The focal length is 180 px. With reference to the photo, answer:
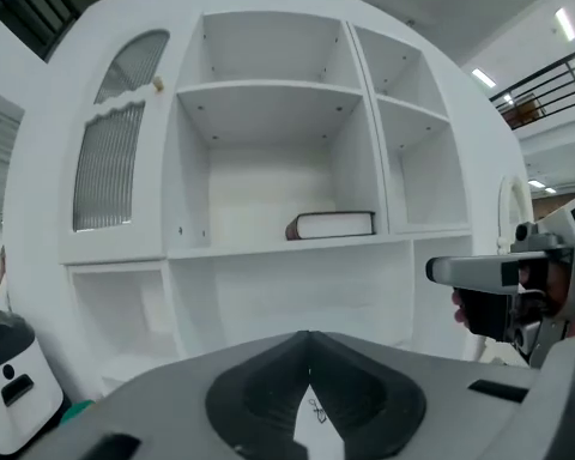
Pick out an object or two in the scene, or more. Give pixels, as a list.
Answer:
- ribbed panel (113, 156)

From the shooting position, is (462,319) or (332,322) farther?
(332,322)

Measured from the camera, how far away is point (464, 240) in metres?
0.369

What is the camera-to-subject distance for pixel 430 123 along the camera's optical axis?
1.271ft

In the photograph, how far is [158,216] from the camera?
274 millimetres

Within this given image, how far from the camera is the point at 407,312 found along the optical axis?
57.2 centimetres

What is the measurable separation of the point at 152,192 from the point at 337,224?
33.2 cm

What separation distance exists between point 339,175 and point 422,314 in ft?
1.946

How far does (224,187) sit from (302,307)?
1.451ft

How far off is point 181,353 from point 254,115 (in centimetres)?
53.8

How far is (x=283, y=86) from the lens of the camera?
1.049 ft

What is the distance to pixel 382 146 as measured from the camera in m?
0.329

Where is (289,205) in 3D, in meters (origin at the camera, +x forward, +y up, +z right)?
(0.550, 0.075, 0.005)

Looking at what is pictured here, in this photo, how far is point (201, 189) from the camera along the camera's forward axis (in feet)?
1.544

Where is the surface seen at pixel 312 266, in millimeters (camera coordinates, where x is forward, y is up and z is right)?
(552, -114, 76)

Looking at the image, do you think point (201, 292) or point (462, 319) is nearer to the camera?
point (462, 319)

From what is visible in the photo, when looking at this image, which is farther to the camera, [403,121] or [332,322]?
[332,322]

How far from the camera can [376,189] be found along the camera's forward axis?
0.326 m
